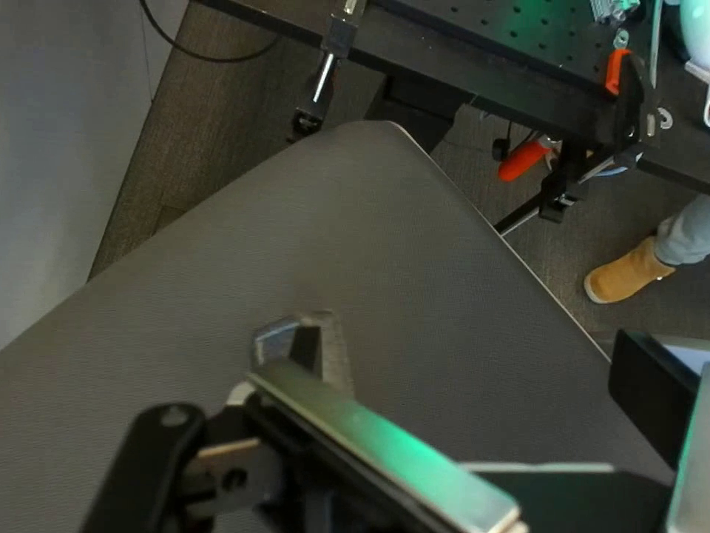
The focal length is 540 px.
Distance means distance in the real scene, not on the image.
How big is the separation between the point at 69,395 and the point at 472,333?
0.254 m

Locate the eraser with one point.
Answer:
(336, 351)

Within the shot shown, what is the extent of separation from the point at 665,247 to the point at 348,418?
1.297 meters

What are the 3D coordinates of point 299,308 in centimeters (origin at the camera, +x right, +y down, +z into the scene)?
(-3.6, 2.7, 35.6)

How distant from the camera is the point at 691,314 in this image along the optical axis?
52.61 inches

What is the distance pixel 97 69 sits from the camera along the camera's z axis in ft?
2.650

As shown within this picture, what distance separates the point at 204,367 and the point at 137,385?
39 millimetres

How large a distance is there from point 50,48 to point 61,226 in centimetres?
29.0

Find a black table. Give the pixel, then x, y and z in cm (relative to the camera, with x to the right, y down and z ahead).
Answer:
(482, 82), at (9.5, -13.7, 40.4)

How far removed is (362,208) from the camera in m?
0.385

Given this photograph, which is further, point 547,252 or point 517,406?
point 547,252

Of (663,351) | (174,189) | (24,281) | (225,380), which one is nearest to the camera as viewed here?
(663,351)

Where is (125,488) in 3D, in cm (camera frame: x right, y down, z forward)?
(-3.5, 3.4, 8.4)

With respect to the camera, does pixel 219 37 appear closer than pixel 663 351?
No

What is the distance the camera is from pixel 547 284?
1.263 metres

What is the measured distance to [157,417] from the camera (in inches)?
4.03

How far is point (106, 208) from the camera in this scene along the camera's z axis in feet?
3.434

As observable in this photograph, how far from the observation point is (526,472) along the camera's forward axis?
0.308 feet

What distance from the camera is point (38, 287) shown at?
32.05 inches
